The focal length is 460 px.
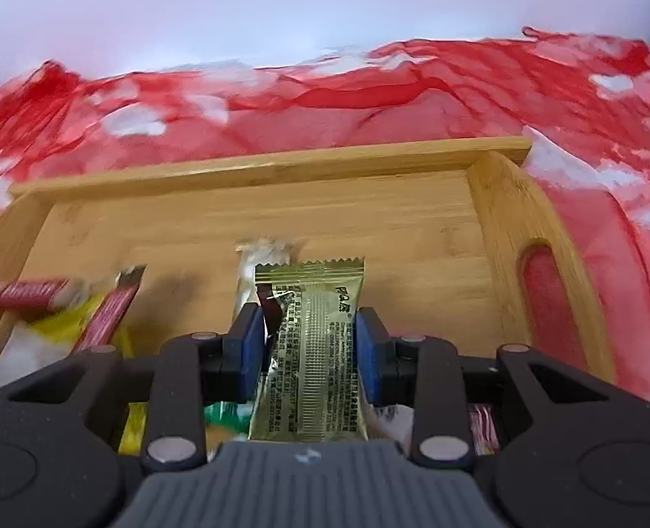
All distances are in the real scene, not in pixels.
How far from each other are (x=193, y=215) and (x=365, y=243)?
110 mm

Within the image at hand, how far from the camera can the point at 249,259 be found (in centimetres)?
24.0

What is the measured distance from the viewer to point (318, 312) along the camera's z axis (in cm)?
15.0

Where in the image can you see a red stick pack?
(109,321)

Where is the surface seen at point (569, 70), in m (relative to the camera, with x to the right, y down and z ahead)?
(0.238, -0.178, 0.375)

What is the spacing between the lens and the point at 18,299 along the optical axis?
9.19 inches

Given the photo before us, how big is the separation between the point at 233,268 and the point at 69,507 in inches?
8.37

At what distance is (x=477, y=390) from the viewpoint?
0.089m

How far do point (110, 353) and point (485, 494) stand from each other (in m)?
0.072

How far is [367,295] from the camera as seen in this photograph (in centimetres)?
23.3

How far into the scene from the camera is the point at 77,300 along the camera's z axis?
0.233 metres

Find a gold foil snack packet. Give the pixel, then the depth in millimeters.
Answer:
[313,349], 143 millimeters

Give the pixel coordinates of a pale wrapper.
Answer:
(263, 258)

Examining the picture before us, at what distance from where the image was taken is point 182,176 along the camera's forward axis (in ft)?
0.948

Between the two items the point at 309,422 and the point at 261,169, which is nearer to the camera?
the point at 309,422

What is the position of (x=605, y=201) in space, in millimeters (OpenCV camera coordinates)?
(173, -33, 249)

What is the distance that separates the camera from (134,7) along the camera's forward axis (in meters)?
0.449

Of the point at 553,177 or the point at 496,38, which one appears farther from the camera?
the point at 496,38

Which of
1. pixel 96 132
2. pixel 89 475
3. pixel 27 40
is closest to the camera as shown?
pixel 89 475

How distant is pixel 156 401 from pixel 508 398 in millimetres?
62

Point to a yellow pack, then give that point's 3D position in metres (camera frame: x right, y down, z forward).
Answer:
(72, 327), at (-0.130, 0.037, 0.216)
